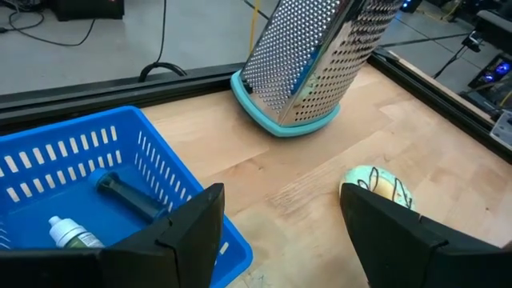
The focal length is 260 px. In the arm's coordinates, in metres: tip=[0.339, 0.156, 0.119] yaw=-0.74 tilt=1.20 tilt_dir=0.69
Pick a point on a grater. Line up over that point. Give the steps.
Grater: pixel (308, 59)
Spot straight below the gripper: (235, 261)
Error right in the image ≈ 0.043 m
Error up in the image ≈ 0.172 m
Image right, in the arm's axes = (cos(yaw), sin(yaw)) = (cos(-0.74), sin(-0.74)) = (0.738, -0.674)
Image up, in the arm's axes = (-sin(yaw), cos(yaw)) = (0.674, 0.738)
Move = error right × image right + error up × image up = 0.043 × (0.738, -0.674) + 0.172 × (0.674, 0.738) = (0.148, 0.098) m
Goal = tip + move = (0.339, 0.156) + (0.148, 0.098) = (0.487, 0.254) m
Distance to move = √(0.148² + 0.098²) = 0.178 m
Lined up to begin with (within 0.02 m)? 0.178 ≥ 0.02, so no
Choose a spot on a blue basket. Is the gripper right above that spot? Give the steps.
Blue basket: pixel (80, 152)
Spot straight below the gripper: (235, 261)
Error right in the image ≈ -0.122 m
Error up in the image ≈ 0.074 m
Image right, in the arm's axes = (cos(yaw), sin(yaw)) = (cos(-0.74), sin(-0.74)) = (0.738, -0.674)
Image up, in the arm's axes = (-sin(yaw), cos(yaw)) = (0.674, 0.738)
Move = error right × image right + error up × image up = -0.122 × (0.738, -0.674) + 0.074 × (0.674, 0.738) = (-0.040, 0.137) m
Goal = tip + move = (0.339, 0.156) + (-0.040, 0.137) = (0.299, 0.293) m
Distance to move = √((-0.040)² + 0.137²) = 0.143 m
Lined up (within 0.02 m)? 0.143 ≥ 0.02, so no
